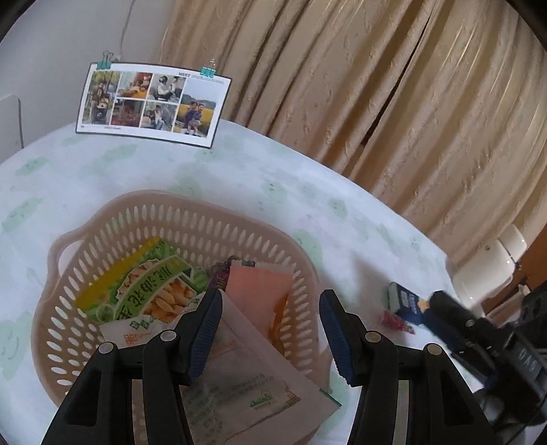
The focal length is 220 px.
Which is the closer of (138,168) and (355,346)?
(355,346)

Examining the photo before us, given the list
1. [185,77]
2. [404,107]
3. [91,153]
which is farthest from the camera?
[404,107]

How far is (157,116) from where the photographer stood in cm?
32.7

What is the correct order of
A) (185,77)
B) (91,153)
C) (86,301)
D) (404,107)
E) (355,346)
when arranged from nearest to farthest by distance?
(355,346), (86,301), (91,153), (185,77), (404,107)

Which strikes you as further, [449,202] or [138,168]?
[449,202]

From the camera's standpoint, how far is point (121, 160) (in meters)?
0.269

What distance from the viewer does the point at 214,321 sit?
9.5 centimetres

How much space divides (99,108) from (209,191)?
28.7cm

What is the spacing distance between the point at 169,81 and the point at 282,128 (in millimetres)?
565

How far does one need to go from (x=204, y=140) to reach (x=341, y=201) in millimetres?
296

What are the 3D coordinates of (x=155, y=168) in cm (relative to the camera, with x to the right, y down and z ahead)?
(-17.3, -8.2, 28.7)

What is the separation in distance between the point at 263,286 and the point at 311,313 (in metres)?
0.037

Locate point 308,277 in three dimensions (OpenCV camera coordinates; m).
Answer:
(0.025, 0.040, 0.155)

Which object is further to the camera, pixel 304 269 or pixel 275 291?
pixel 304 269

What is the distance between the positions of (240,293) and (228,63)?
2.981 feet

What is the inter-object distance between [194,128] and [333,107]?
0.614 metres

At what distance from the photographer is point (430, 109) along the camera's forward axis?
0.573m

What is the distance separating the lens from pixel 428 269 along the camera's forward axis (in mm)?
415

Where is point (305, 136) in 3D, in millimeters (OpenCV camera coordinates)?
(136, -366, 887)

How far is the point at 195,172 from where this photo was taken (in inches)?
12.50

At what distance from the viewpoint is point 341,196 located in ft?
1.489

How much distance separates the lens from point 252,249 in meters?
0.176

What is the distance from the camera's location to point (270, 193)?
35.8 centimetres
